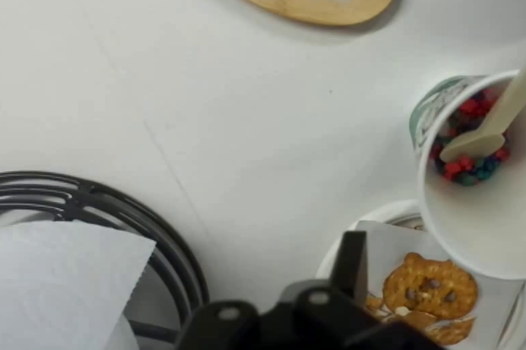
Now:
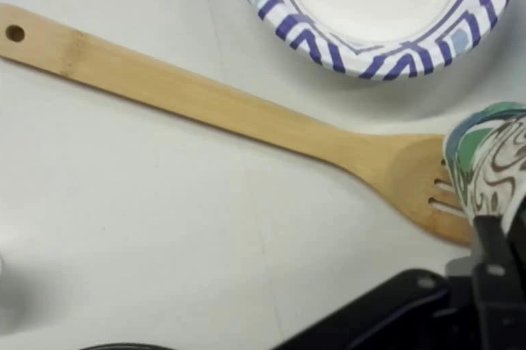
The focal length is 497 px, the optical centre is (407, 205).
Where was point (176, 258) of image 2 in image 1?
[27, 83]
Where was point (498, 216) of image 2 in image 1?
moved
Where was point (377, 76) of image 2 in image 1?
out of view
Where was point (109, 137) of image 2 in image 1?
out of view
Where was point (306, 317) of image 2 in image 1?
[180, 128]
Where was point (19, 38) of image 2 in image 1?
out of view
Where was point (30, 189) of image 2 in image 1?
out of view
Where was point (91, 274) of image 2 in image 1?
out of view
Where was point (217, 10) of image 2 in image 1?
out of view
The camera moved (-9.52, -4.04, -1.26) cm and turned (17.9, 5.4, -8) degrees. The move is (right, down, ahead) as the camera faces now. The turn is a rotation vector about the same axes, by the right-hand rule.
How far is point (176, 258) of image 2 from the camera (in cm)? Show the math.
Same point in image 1: (27, 83)
Lens distortion: small
Without the rotation = (27, 83) rotated by (-17.9, -5.4, 8) degrees = (-22, 181)
Shift in x = -22 - 176 = -198 px
Pixels from centre = -22 - 407 = -429 px
Depth = (focal length * move right - pixels from centre * move ahead) / shift = (497 * (-9.52) - (-429) * (-1.26)) / (-198) = (-4731.44 - 540.54) / (-198) = -5271.98 / (-198) = 26.6 cm
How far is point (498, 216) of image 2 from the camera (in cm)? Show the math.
Same point in image 1: it moved, so can't triangulate
Depth ≈ 16.4 cm
